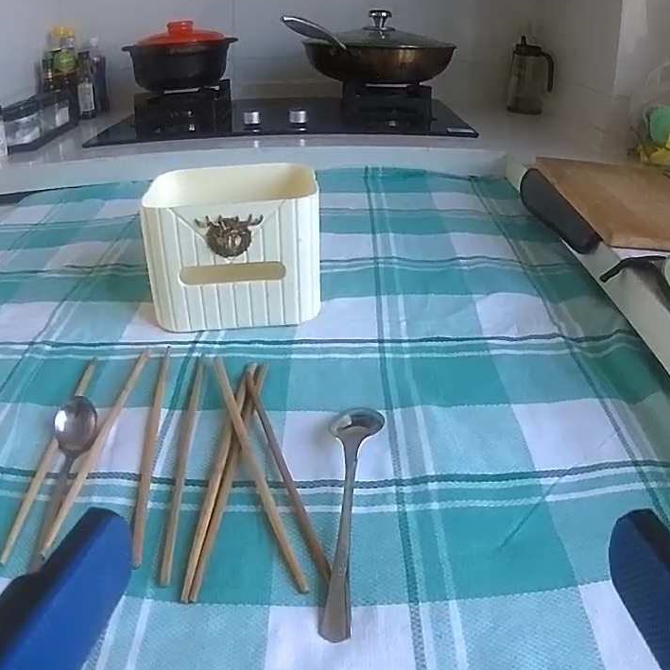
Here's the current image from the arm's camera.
(1) If I flick the cream ribbed holder box seen at 232,237 sideways toward whichever left-or-right border of the image is closest, does it go right or left?
a. left b. right
Solution: a.
(2) Which side of the frame should the arm head for if it wants to avoid the wooden board seen at 637,207: left or right?
a. left b. right
Solution: a.
